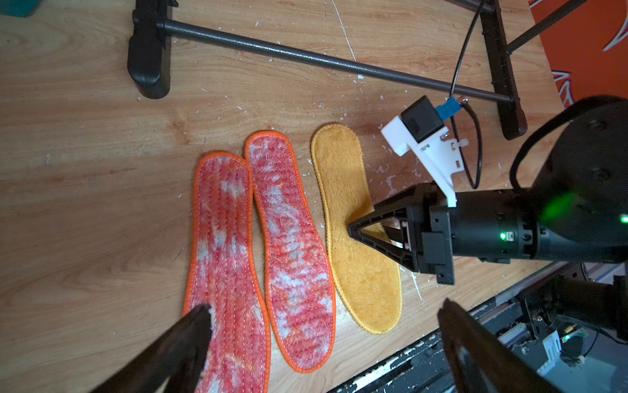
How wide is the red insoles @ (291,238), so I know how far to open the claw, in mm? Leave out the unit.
66
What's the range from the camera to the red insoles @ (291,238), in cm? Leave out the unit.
24.2
